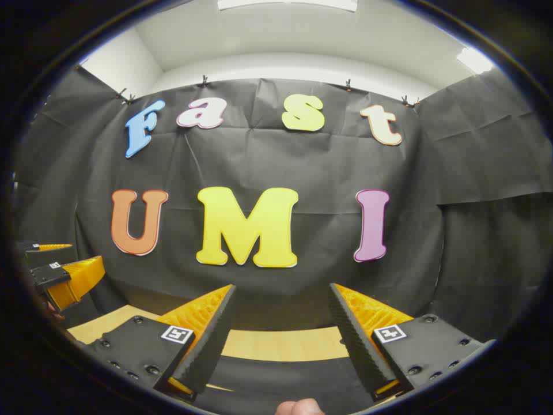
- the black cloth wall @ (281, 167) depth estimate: 736 mm
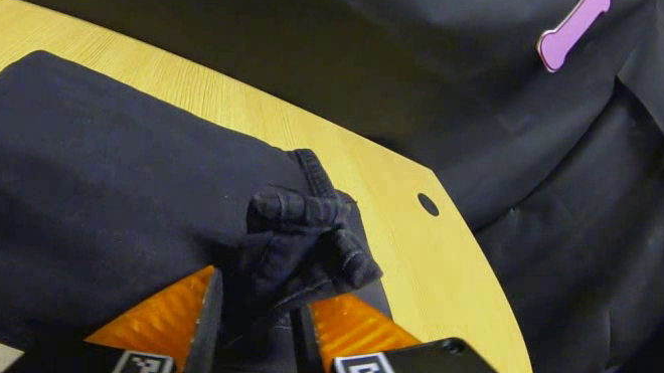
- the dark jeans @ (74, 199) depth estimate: 119 mm
